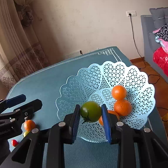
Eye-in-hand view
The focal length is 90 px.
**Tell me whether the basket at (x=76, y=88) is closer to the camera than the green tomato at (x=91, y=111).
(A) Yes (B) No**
(B) No

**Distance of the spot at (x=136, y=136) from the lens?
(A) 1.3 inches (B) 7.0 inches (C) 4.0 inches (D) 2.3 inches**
(D) 2.3 inches

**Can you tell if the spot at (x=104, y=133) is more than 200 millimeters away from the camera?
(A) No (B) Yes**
(A) No

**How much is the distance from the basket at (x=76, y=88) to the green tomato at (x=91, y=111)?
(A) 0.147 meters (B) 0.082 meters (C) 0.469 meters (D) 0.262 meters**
(A) 0.147 meters

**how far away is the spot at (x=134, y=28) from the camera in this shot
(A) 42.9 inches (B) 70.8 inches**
(A) 42.9 inches

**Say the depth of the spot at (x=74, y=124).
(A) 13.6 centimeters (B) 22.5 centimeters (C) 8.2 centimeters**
(C) 8.2 centimeters

